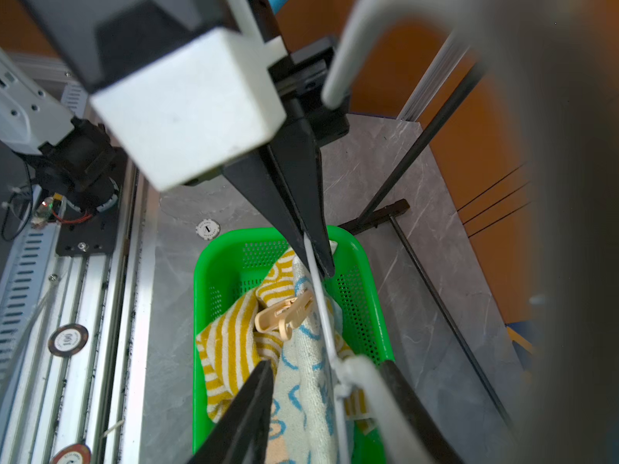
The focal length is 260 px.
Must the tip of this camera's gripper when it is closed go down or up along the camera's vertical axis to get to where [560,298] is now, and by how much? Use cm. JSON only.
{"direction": "up", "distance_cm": 3.6}

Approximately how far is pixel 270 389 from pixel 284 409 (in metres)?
0.224

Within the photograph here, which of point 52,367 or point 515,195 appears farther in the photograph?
point 515,195

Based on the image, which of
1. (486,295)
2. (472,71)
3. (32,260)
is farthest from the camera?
(486,295)

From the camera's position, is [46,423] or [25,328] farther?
[25,328]

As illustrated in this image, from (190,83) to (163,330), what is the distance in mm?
449

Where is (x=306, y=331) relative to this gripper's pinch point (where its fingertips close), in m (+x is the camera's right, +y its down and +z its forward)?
(-0.009, 0.022, 0.105)

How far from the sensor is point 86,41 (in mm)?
46

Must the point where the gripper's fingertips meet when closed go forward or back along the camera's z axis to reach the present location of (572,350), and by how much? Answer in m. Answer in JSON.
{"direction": "back", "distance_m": 0.045}

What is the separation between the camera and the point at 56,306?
39.9cm

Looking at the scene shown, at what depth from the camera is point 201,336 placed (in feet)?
1.028

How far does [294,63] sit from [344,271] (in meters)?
0.387

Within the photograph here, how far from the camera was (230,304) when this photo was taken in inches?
17.66

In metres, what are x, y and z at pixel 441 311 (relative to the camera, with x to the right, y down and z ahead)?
(0.283, 0.157, 0.540)

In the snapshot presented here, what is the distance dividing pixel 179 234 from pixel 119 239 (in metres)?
0.088

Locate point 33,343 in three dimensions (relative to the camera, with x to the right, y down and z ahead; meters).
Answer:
(-0.368, 0.139, 0.376)

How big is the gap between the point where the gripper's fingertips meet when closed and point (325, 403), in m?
0.111

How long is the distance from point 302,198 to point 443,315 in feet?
1.741

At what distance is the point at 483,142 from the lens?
596 mm

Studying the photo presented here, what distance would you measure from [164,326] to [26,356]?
15.8cm

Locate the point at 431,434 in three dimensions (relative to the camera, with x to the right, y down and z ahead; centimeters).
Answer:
(2.9, 4.5, 6.1)

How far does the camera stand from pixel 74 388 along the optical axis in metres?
0.369

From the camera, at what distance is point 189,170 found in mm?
59

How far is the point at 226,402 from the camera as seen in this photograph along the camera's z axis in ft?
1.049

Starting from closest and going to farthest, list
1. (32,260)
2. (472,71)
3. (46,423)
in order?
(472,71) → (46,423) → (32,260)

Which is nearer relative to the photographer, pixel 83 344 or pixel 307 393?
pixel 307 393

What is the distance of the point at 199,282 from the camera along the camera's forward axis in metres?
0.359
